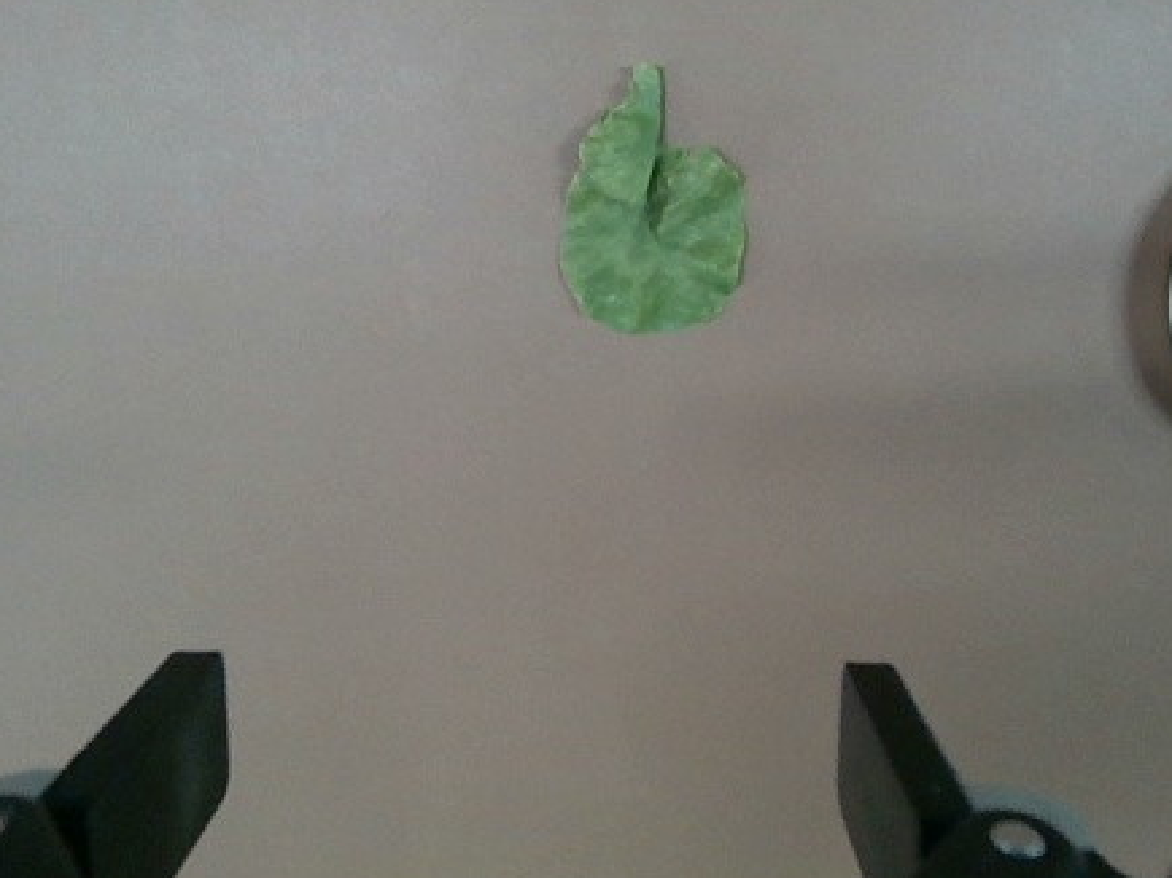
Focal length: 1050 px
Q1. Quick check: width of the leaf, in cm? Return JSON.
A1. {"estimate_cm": 9.7}

